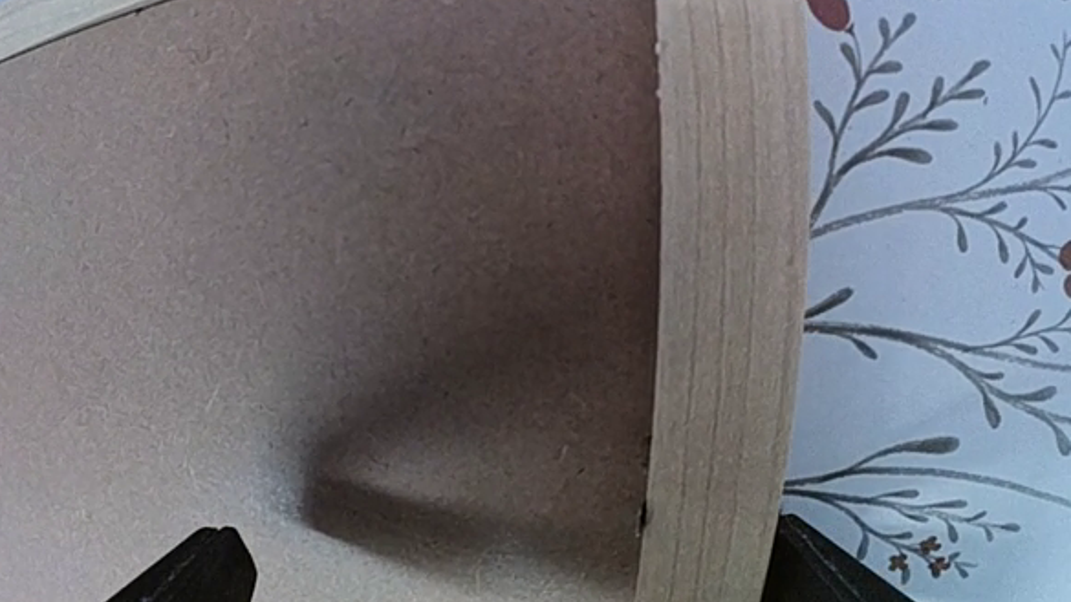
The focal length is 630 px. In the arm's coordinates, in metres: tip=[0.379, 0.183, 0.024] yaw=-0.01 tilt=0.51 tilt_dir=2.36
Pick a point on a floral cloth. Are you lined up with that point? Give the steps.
Floral cloth: at (925, 178)
Going straight down, the gripper lands at: (502, 557)
Error right in the image: about 0.065 m
Error up in the image: about 0.062 m
Image right, in the arm's axes = (cos(yaw), sin(yaw)) = (cos(-0.01), sin(-0.01)) = (1.000, -0.010)
Image up, in the arm's axes = (-sin(yaw), cos(yaw)) = (0.010, 1.000)
Move = error right * image right + error up * image up = 0.065 * (1.000, -0.010) + 0.062 * (0.010, 1.000) = (0.066, 0.061) m
Target = tip + move = (0.379, 0.183) + (0.066, 0.061) = (0.445, 0.244) m
Distance to move = sqrt(0.066^2 + 0.061^2) = 0.090 m
Lined up (within 0.02 m)? 0.090 >= 0.02, so no
